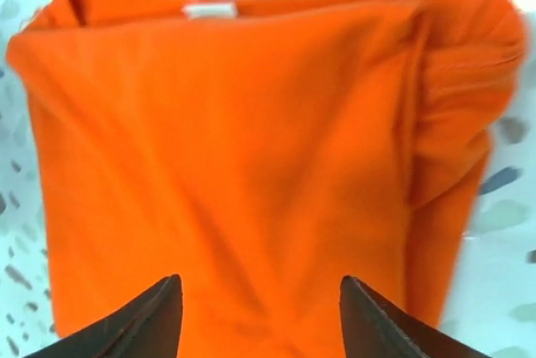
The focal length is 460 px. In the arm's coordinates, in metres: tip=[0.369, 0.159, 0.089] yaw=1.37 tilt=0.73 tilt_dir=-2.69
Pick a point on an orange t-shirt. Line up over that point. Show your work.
Orange t-shirt: at (290, 146)
Going straight down, the gripper lands at: (326, 236)
Gap right in the picture ≈ -0.017 m
Gap up in the picture ≈ 0.037 m
Picture right, in the arm's axes = (cos(yaw), sin(yaw)) = (cos(1.37), sin(1.37)) = (0.199, 0.980)
Picture up, in the arm's axes = (-sin(yaw), cos(yaw)) = (-0.980, 0.199)
Move = gap right × picture right + gap up × picture up = -0.017 × (0.199, 0.980) + 0.037 × (-0.980, 0.199) = (-0.040, -0.009) m
Goal = tip + move = (0.369, 0.159) + (-0.040, -0.009) = (0.329, 0.150) m
Length of the move = √((-0.040)² + (-0.009)²) = 0.041 m
Already lined up (within 0.02 m)? 0.041 ≥ 0.02, so no
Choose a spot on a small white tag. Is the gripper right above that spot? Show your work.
Small white tag: at (214, 8)
Going straight down, the gripper lands at: (326, 236)
Gap right in the picture ≈ -0.062 m
Gap up in the picture ≈ 0.095 m
Picture right, in the arm's axes = (cos(yaw), sin(yaw)) = (cos(1.37), sin(1.37)) = (0.199, 0.980)
Picture up, in the arm's axes = (-sin(yaw), cos(yaw)) = (-0.980, 0.199)
Move = gap right × picture right + gap up × picture up = -0.062 × (0.199, 0.980) + 0.095 × (-0.980, 0.199) = (-0.105, -0.042) m
Goal = tip + move = (0.369, 0.159) + (-0.105, -0.042) = (0.264, 0.117) m
Length of the move = √((-0.105)² + (-0.042)²) = 0.113 m
Lined up (within 0.02 m)? 0.113 ≥ 0.02, so no
